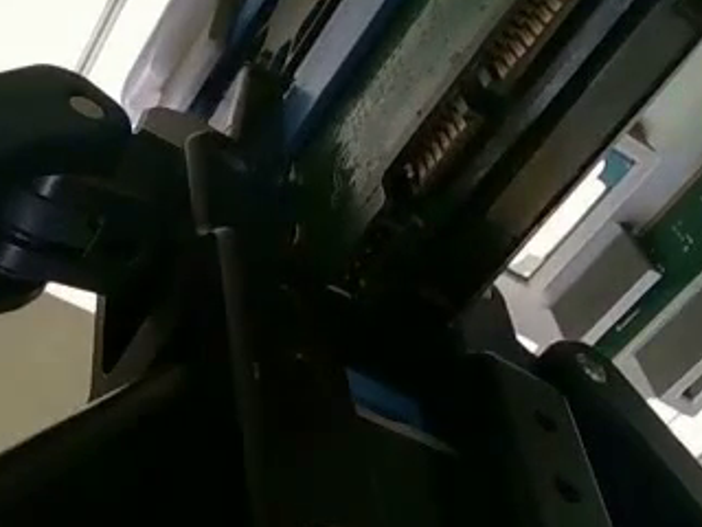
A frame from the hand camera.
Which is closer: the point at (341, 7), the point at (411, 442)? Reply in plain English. The point at (411, 442) is nearer the lens.
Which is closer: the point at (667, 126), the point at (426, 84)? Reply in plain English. The point at (426, 84) is nearer the lens.
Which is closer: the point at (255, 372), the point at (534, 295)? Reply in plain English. The point at (255, 372) is nearer the lens.
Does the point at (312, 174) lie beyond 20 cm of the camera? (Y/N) N
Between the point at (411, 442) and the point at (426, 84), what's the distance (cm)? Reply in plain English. Just about 4.5 cm.
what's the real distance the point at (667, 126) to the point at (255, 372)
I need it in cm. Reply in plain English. ~19.7 cm
